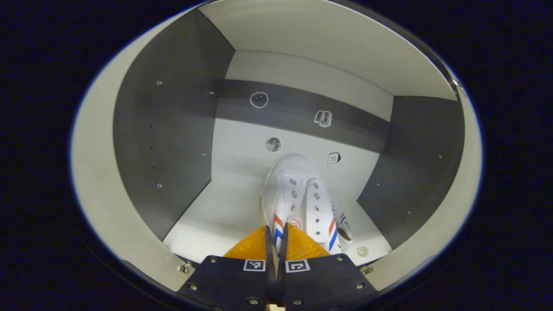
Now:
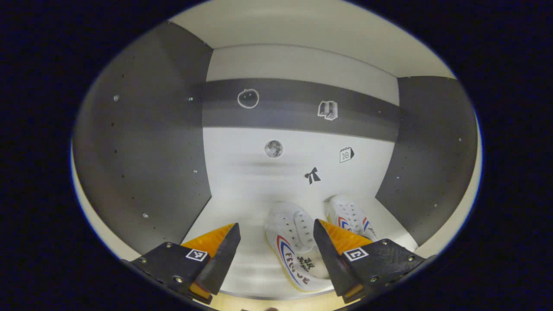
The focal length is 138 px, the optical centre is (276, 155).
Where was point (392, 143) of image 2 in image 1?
[377, 154]
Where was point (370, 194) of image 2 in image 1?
[351, 196]
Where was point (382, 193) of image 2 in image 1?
[363, 197]
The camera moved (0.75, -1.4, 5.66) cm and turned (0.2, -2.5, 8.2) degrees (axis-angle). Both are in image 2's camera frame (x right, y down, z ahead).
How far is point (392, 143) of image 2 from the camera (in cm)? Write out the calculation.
Same point in image 1: (377, 154)
Lens distortion: too large to triangulate
Depth ≈ 30.6 cm
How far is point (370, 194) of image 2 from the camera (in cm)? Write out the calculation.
Same point in image 1: (351, 196)
Lens distortion: too large to triangulate
Depth ≈ 36.0 cm
